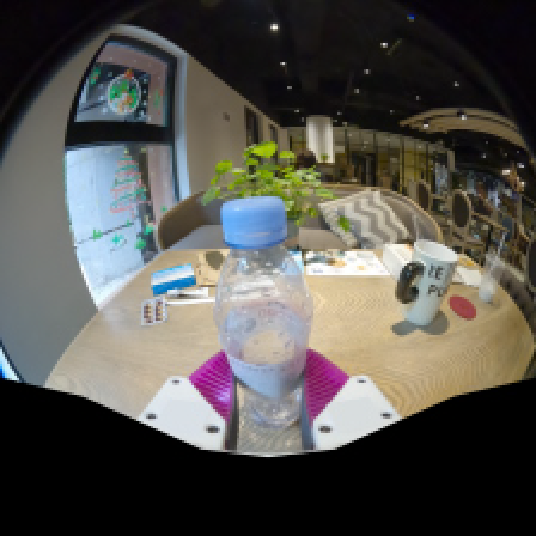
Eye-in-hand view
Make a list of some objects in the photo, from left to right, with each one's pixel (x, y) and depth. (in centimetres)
pill blister pack: [154, 312]; 35.9 cm
blue medicine box: [183, 276]; 43.2 cm
gray sofa: [190, 223]; 148.1 cm
chair: [192, 221]; 150.9 cm
paper placemat: [329, 262]; 52.5 cm
striped cushion: [331, 209]; 132.6 cm
striped cushion: [374, 221]; 115.0 cm
white mug: [424, 283]; 25.5 cm
chair: [424, 199]; 224.6 cm

